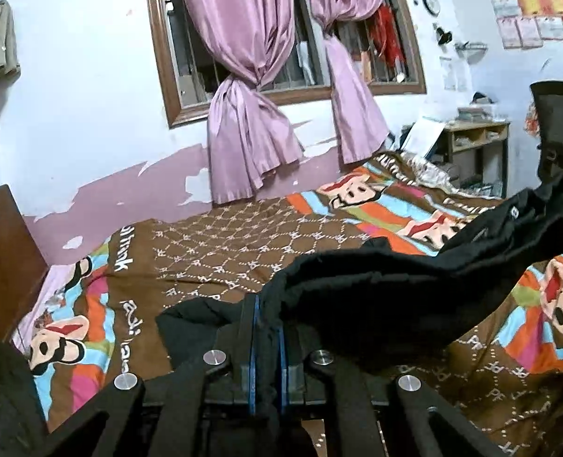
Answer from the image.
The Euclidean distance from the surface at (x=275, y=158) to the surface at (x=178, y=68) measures 66.7 centimeters.
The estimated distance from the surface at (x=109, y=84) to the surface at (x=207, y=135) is 54.6 centimeters.
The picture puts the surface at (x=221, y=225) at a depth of 116.3 centimeters.
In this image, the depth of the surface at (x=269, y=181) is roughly 147.5 centimeters.
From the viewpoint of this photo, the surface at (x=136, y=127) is 113.2 centimeters away.
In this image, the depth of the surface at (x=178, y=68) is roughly 118.0 centimeters.
